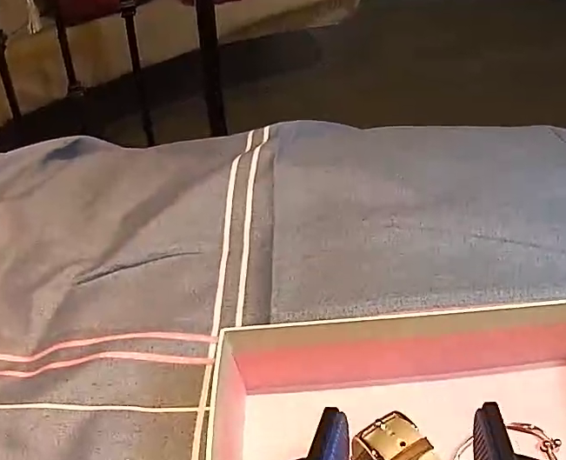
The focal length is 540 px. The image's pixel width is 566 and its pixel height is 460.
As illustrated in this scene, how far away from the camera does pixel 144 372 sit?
276 millimetres

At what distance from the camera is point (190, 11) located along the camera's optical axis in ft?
4.089

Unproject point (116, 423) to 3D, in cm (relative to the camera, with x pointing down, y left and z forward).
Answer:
(9.5, 8.9, 25.3)

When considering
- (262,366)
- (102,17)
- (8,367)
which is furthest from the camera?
(102,17)

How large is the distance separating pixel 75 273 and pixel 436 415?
0.244 meters

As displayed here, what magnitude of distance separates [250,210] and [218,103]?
600 mm

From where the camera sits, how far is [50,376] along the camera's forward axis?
27.9cm

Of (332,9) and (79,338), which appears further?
(332,9)

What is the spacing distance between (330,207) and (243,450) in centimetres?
17.1

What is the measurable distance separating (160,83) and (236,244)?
1342mm

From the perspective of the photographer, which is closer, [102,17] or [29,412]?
[29,412]

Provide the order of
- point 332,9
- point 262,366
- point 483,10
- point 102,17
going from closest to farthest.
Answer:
1. point 262,366
2. point 102,17
3. point 332,9
4. point 483,10

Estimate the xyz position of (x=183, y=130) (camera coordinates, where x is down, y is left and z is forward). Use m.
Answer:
(-0.270, 0.278, 1.421)

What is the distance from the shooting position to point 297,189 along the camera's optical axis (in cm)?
36.2

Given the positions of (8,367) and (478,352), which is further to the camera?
(8,367)

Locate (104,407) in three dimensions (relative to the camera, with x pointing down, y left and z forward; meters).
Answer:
(0.089, 0.098, 0.260)

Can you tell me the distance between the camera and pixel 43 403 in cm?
26.4

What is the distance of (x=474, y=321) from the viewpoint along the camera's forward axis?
0.721 feet

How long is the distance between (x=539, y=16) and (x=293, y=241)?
2310 millimetres

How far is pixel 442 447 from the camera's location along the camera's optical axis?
0.718 ft

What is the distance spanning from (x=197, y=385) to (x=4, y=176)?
0.287 metres

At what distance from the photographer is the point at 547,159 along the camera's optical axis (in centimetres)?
37.7

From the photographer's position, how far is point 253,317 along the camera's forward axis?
11.75 inches
